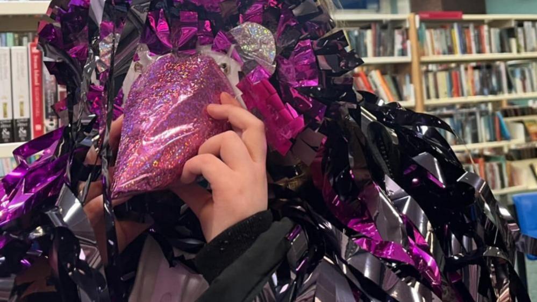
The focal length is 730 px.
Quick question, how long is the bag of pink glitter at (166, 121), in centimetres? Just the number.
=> 16.8
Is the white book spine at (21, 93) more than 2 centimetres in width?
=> Yes.
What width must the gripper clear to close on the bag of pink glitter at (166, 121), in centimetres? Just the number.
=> 9.0
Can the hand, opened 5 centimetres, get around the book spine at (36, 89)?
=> Yes.
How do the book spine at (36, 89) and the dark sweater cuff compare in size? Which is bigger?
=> book spine
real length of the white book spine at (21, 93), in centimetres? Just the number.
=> 18.8
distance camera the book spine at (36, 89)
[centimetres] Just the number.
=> 146.2
